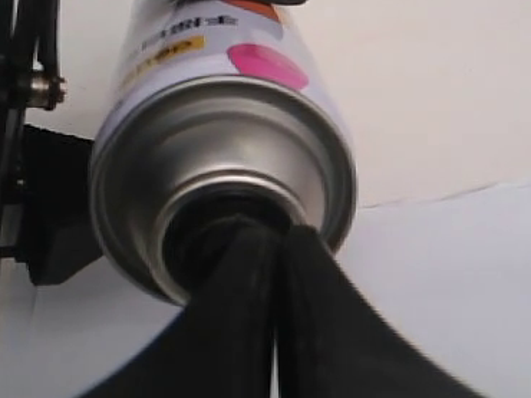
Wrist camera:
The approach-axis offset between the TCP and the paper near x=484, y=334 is 10.7 cm.
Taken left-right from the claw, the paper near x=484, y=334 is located 7.7 cm to the right.
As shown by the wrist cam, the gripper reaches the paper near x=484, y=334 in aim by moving down.
